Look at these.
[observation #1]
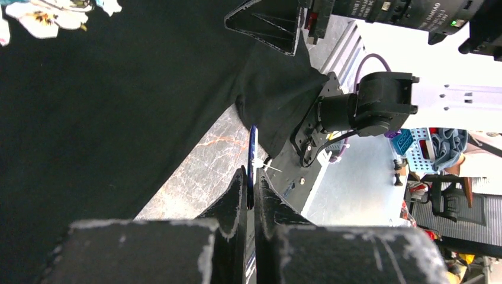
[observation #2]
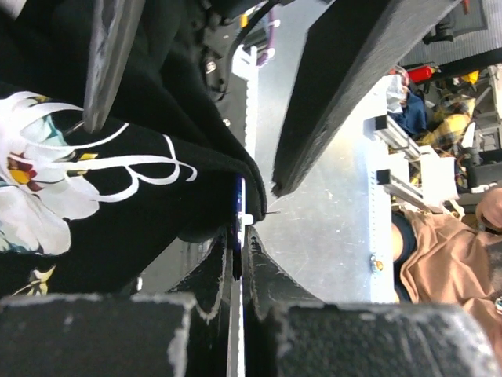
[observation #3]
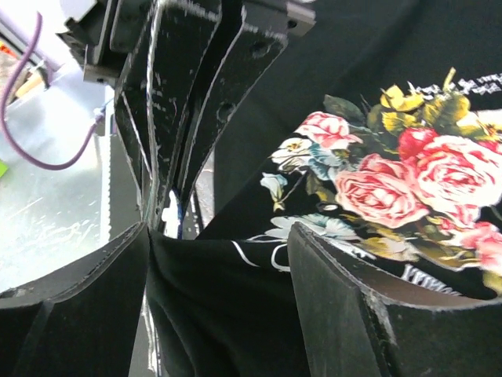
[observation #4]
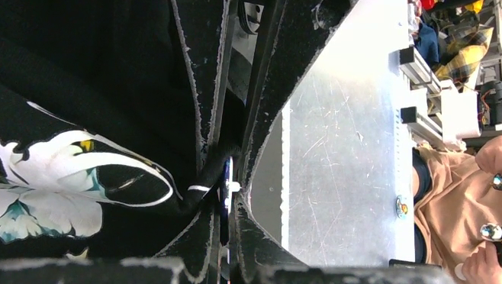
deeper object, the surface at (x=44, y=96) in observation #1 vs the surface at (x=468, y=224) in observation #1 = surface at (x=468, y=224) in observation #1
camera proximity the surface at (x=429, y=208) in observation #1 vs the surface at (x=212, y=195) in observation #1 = surface at (x=212, y=195) in observation #1
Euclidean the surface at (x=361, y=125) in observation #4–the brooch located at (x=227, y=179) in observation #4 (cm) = 38
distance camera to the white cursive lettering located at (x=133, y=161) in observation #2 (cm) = 13
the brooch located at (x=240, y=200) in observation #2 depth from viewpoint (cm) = 12
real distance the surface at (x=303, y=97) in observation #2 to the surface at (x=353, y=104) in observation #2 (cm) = 2
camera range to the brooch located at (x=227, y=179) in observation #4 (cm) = 12
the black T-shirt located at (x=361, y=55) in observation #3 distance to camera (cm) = 35
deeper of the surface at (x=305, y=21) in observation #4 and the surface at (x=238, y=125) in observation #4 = surface at (x=238, y=125) in observation #4
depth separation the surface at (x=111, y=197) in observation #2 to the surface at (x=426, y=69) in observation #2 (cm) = 362
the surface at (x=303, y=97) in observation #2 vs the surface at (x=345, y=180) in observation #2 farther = surface at (x=345, y=180) in observation #2
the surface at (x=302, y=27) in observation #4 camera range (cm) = 9
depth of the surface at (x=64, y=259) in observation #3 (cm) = 40
